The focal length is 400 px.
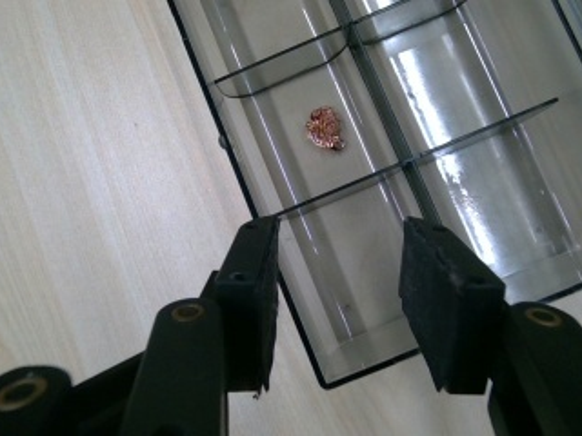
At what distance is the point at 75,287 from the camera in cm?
18.7

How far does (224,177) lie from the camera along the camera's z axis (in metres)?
0.183

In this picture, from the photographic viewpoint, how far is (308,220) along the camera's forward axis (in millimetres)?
177

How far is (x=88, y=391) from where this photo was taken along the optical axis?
60 millimetres

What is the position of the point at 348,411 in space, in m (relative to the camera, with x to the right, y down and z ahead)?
(0.025, 0.085, 0.172)

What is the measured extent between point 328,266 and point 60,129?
143 mm

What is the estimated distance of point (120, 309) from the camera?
0.184 metres

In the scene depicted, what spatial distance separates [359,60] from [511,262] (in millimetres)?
111

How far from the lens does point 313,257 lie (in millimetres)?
176

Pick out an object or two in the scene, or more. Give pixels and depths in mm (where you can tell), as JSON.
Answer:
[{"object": "clear organizer box", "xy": [479, 226]}, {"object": "copper trinket", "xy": [324, 129], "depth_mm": 177}]

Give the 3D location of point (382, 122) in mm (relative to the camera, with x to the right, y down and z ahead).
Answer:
(41, -43, 175)

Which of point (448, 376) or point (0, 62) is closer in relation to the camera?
point (448, 376)

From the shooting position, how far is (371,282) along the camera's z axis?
17.3 centimetres

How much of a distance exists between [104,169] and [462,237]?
0.167 metres

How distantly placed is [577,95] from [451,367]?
0.515ft

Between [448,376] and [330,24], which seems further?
[330,24]

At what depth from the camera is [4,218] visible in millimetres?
192
